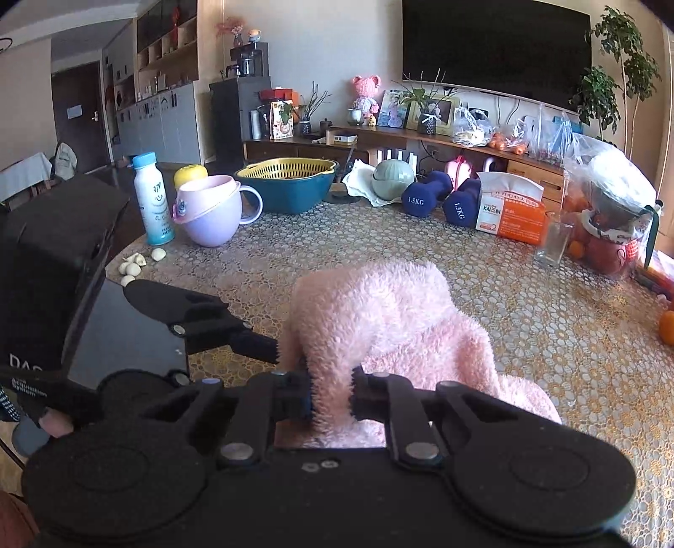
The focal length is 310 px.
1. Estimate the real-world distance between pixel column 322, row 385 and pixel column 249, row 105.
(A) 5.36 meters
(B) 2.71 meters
(B)
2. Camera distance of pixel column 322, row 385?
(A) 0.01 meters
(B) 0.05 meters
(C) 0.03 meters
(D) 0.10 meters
(D)
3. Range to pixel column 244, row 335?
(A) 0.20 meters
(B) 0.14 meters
(A)
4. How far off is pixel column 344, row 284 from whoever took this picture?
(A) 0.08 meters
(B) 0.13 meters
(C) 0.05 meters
(B)
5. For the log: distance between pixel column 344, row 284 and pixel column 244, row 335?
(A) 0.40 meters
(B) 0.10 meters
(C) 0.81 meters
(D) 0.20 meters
(B)
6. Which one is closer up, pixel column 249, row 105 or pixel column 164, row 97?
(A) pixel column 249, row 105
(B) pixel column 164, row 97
(A)
